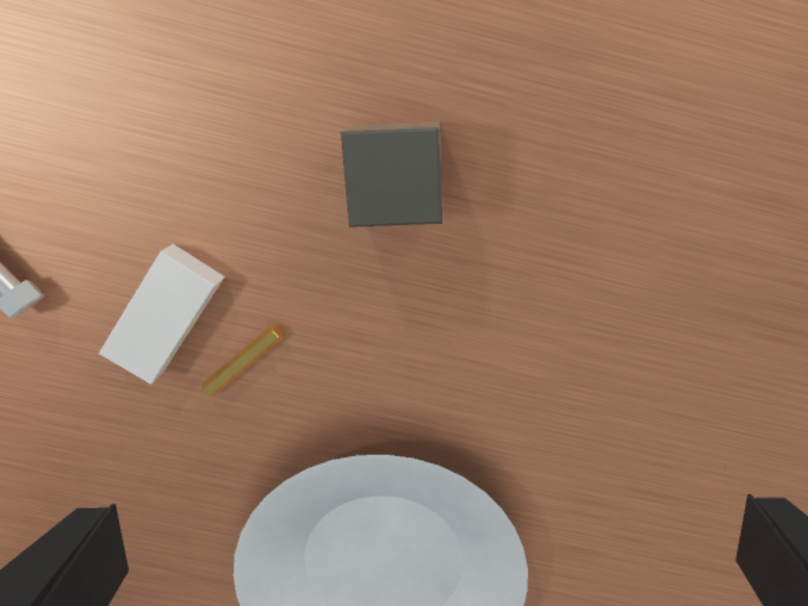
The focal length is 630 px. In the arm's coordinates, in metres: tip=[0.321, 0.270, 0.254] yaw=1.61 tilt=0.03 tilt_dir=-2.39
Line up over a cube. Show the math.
Cube: pixel (392, 174)
Going straight down, the gripper lands at: (441, 250)
Offset right in the picture ≈ -0.018 m
Offset up in the picture ≈ 0.040 m
Picture right, in the arm's axes = (cos(yaw), sin(yaw)) = (cos(1.61), sin(1.61)) = (-0.039, 0.999)
Picture up, in the arm's axes = (-sin(yaw), cos(yaw)) = (-0.999, -0.039)
Move = offset right * picture right + offset up * picture up = -0.018 * (-0.039, 0.999) + 0.040 * (-0.999, -0.039) = (-0.039, -0.020) m
New position = tip + move = (0.321, 0.270) + (-0.039, -0.020) = (0.282, 0.250) m
Length of the move = sqrt((-0.039)^2 + (-0.020)^2) = 0.044 m
Lined up before the move (within 0.02 m)? 0.044 >= 0.02, so no
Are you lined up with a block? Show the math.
Block: pixel (161, 314)
Going straight down, the gripper lands at: (441, 250)
Offset right in the picture ≈ -0.126 m
Offset up in the picture ≈ -0.026 m
Picture right, in the arm's axes = (cos(yaw), sin(yaw)) = (cos(1.61), sin(1.61)) = (-0.039, 0.999)
Picture up, in the arm's axes = (-sin(yaw), cos(yaw)) = (-0.999, -0.039)
Move = offset right * picture right + offset up * picture up = -0.126 * (-0.039, 0.999) + (-0.026) * (-0.999, -0.039) = (0.031, -0.125) m
New position = tip + move = (0.321, 0.270) + (0.031, -0.125) = (0.352, 0.145) m
Length of the move = sqrt(0.031^2 + (-0.125)^2) = 0.129 m
Lined up (within 0.02 m)? 0.129 >= 0.02, so no
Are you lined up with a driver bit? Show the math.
Driver bit: pixel (242, 360)
Going straight down, the gripper lands at: (441, 250)
Offset right in the picture ≈ -0.094 m
Offset up in the picture ≈ -0.051 m
Picture right, in the arm's axes = (cos(yaw), sin(yaw)) = (cos(1.61), sin(1.61)) = (-0.039, 0.999)
Picture up, in the arm's axes = (-sin(yaw), cos(yaw)) = (-0.999, -0.039)
Move = offset right * picture right + offset up * picture up = -0.094 * (-0.039, 0.999) + (-0.051) * (-0.999, -0.039) = (0.055, -0.092) m
New position = tip + move = (0.321, 0.270) + (0.055, -0.092) = (0.376, 0.178) m
Length of the move = sqrt(0.055^2 + (-0.092)^2) = 0.107 m
Lined up (within 0.02 m)? 0.107 >= 0.02, so no
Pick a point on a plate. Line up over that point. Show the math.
Plate: pixel (380, 561)
Going straight down, the gripper lands at: (441, 250)
Offset right in the picture ≈ -0.034 m
Offset up in the picture ≈ -0.171 m
Picture right, in the arm's axes = (cos(yaw), sin(yaw)) = (cos(1.61), sin(1.61)) = (-0.039, 0.999)
Picture up, in the arm's axes = (-sin(yaw), cos(yaw)) = (-0.999, -0.039)
Move = offset right * picture right + offset up * picture up = -0.034 * (-0.039, 0.999) + (-0.171) * (-0.999, -0.039) = (0.172, -0.027) m
New position = tip + move = (0.321, 0.270) + (0.172, -0.027) = (0.493, 0.243) m
Length of the move = sqrt(0.172^2 + (-0.027)^2) = 0.174 m
Lined up before the move (within 0.02 m)? 0.174 >= 0.02, so no
